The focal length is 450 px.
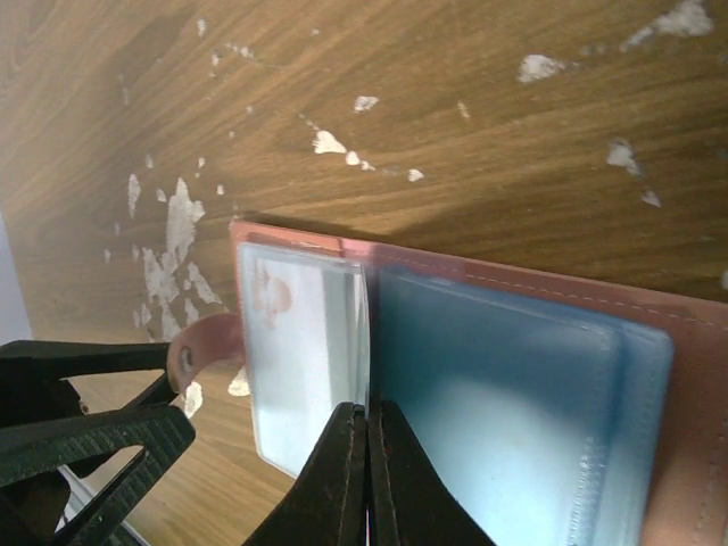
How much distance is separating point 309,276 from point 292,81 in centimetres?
6.4

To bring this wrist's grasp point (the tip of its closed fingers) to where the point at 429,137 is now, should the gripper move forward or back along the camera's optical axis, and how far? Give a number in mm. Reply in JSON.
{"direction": "forward", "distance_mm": 18}

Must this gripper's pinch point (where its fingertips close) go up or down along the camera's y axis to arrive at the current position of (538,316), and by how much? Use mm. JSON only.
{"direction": "up", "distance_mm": 24}

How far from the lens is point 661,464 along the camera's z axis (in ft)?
0.292

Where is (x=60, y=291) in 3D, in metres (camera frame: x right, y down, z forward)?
(-0.280, 0.016, 0.404)

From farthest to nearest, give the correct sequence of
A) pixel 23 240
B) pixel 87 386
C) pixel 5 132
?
pixel 23 240
pixel 5 132
pixel 87 386

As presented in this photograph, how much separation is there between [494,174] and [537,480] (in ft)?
0.232

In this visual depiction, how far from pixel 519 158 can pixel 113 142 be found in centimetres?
24.3

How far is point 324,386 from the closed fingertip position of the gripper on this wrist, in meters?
0.058

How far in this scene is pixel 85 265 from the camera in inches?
13.26

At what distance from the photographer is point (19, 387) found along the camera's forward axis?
18.0cm

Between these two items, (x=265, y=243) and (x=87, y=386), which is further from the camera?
(x=87, y=386)

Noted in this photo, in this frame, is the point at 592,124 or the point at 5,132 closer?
the point at 592,124

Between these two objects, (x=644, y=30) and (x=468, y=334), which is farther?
(x=468, y=334)

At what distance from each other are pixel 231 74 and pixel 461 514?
0.165 m

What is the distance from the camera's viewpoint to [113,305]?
12.18 inches

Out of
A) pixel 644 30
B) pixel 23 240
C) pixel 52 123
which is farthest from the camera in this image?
pixel 23 240

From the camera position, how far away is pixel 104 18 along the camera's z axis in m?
0.231

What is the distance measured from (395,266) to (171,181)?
143 millimetres

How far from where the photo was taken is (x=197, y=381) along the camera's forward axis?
0.239 meters

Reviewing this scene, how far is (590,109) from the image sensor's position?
88mm

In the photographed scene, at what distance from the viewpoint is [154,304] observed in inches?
10.20

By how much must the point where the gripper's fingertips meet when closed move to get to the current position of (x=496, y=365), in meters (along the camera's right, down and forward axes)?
(0.030, -0.012, 0.007)

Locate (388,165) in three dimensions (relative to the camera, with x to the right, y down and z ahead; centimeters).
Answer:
(0.6, -3.1, 12.5)

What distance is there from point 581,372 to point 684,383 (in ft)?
0.060

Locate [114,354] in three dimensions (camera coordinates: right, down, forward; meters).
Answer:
(-0.105, 0.033, 0.184)

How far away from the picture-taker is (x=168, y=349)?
0.571ft
